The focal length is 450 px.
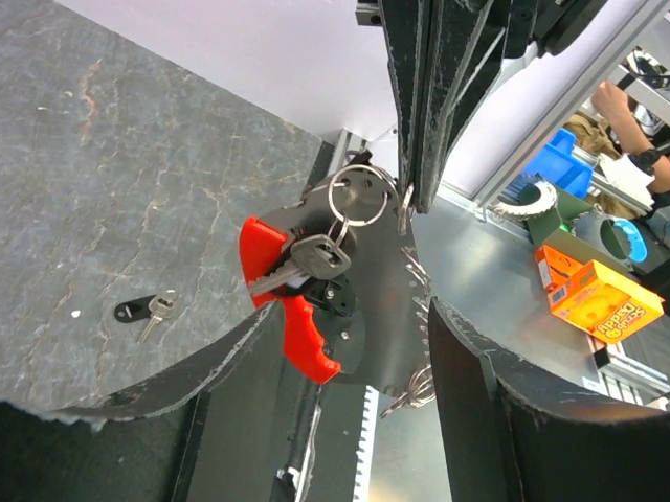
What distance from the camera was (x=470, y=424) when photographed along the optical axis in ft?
0.30

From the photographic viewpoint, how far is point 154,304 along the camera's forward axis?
0.45 meters

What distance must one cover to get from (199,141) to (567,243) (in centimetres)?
65.3

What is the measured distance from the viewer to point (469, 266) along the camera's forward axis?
72.2cm

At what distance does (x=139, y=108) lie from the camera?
627mm

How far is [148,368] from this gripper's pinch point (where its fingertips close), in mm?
325

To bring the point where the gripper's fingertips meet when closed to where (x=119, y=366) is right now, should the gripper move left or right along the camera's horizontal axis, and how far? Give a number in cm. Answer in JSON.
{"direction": "left", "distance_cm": 19.3}

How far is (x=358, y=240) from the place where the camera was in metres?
0.18

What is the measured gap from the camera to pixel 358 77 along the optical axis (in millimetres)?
748

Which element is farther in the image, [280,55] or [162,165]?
[280,55]

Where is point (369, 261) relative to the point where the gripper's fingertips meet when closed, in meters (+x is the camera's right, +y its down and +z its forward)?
(0.007, -0.014, 0.038)

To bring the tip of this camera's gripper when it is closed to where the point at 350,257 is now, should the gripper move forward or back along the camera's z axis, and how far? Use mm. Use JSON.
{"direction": "forward", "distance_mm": 34}

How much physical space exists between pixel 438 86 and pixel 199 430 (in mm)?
134

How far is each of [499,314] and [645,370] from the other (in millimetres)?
272

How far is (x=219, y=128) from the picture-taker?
67.4cm

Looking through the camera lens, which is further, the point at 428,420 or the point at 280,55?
the point at 280,55

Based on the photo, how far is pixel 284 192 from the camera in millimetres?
644

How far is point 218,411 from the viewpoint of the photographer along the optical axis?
81 mm

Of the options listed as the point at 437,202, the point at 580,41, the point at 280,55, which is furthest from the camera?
the point at 437,202

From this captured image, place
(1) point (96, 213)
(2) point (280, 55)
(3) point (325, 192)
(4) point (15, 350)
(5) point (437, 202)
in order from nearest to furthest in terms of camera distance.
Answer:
(3) point (325, 192) → (4) point (15, 350) → (1) point (96, 213) → (2) point (280, 55) → (5) point (437, 202)

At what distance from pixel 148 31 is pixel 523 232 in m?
0.76

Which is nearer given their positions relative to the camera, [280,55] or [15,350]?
[15,350]

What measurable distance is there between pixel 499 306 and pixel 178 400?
2.230ft

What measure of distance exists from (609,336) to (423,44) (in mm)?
752

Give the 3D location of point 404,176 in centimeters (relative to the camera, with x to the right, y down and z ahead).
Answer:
(2.7, -2.9, 17.6)

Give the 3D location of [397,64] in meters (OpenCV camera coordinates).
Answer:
(0.022, -0.066, 0.158)

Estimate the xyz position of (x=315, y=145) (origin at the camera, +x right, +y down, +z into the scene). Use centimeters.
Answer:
(-3.1, -17.5, 75.8)
